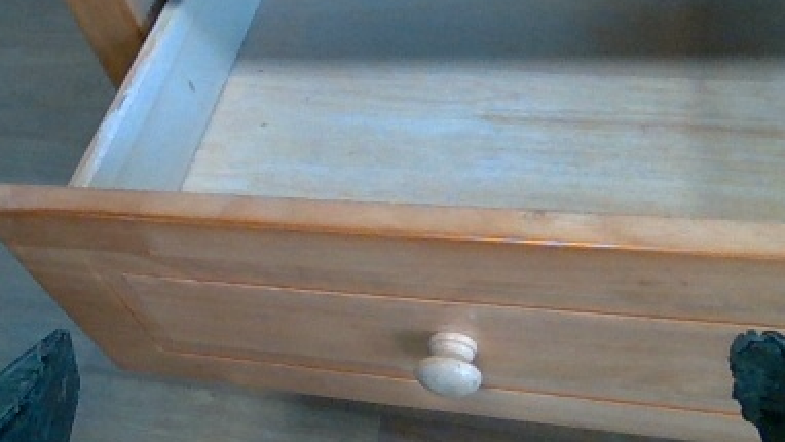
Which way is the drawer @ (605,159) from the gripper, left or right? Right.
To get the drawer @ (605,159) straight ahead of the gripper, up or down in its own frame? Down.
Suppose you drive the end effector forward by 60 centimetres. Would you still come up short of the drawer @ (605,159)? no
